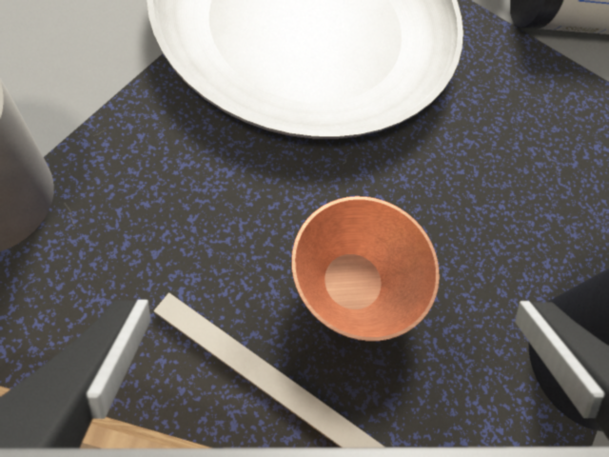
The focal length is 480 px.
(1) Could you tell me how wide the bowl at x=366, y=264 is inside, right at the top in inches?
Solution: 3
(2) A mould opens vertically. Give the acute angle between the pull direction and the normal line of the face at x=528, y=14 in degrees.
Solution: 90
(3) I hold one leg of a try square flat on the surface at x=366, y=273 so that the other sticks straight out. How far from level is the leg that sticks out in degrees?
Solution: 90
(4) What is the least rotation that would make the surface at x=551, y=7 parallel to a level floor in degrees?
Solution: 72
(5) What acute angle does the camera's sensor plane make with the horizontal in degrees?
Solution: 24
